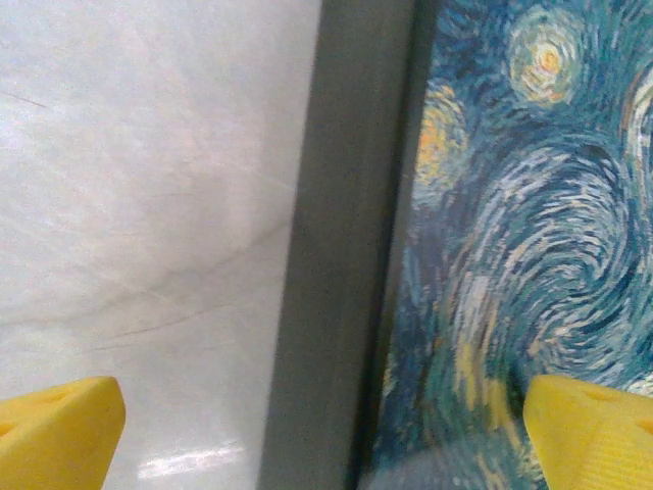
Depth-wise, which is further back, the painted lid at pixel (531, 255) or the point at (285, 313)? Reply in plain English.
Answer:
My answer is the point at (285, 313).
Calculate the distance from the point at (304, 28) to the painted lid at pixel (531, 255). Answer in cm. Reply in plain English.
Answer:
They're about 11.8 cm apart.
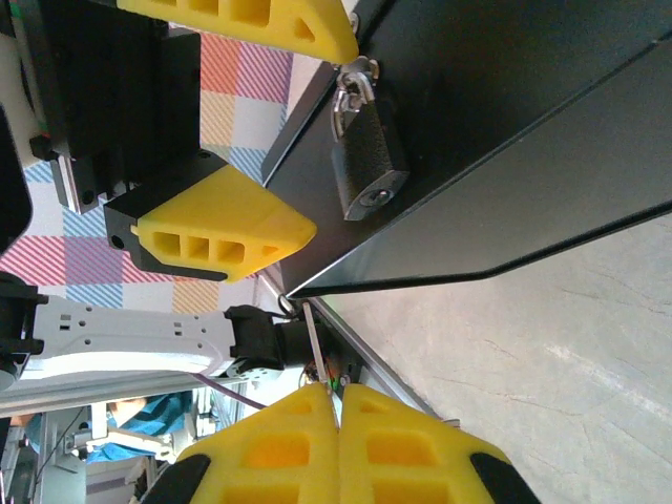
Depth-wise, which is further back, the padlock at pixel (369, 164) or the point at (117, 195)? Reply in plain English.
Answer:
My answer is the point at (117, 195).
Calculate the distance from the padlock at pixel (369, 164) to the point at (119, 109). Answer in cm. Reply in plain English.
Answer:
They're about 9.2 cm apart.
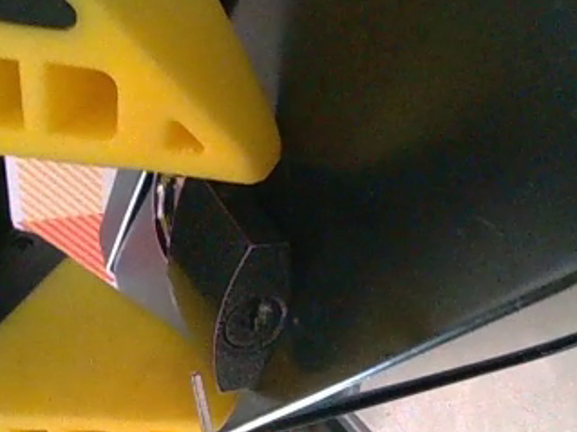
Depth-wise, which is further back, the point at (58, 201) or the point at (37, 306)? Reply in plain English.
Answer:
My answer is the point at (58, 201).
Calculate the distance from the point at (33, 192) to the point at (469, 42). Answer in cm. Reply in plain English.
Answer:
They're about 71.8 cm apart.
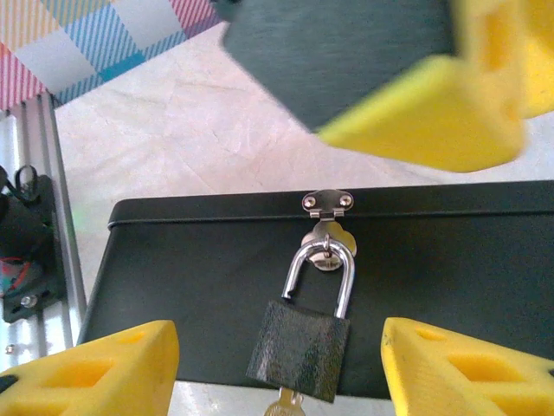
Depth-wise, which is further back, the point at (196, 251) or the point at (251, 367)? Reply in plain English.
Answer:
My answer is the point at (196, 251).
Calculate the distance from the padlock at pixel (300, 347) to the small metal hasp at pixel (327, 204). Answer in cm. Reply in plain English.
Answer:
They're about 6.1 cm apart.
